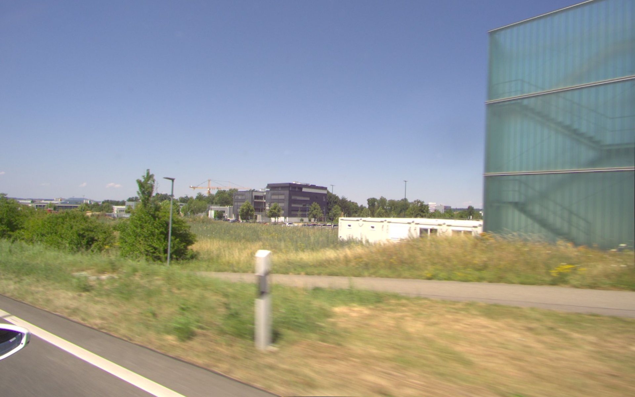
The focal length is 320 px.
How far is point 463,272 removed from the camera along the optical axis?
1163cm

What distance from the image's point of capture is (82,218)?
28428 millimetres

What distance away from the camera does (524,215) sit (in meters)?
14.9

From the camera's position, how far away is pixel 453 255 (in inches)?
517

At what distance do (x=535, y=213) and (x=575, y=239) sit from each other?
173cm

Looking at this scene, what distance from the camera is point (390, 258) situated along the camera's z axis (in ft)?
47.1

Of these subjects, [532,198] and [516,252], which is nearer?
[516,252]

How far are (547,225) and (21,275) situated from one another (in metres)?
18.1

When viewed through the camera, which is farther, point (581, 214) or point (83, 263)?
point (581, 214)

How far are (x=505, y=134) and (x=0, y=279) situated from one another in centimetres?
1849

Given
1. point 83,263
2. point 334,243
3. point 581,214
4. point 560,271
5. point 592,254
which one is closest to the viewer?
point 83,263

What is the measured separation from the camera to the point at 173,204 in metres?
19.1

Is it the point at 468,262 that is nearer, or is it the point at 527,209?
the point at 468,262

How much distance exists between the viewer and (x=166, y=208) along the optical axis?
2191 centimetres

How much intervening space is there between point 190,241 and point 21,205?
2378 centimetres

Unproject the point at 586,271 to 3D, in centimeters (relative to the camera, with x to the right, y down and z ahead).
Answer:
(785, 188, 950)

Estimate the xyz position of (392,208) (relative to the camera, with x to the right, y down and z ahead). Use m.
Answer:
(17.81, 0.92, 77.22)

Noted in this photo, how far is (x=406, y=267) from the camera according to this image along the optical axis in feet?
43.3

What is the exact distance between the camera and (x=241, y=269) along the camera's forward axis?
53.8 feet

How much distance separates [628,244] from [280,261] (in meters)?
15.5

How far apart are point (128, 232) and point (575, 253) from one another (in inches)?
968

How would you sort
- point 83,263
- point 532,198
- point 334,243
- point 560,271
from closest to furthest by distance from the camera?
point 83,263
point 560,271
point 532,198
point 334,243

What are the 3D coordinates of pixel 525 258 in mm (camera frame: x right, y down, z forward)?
(7936, 1979, 12447)
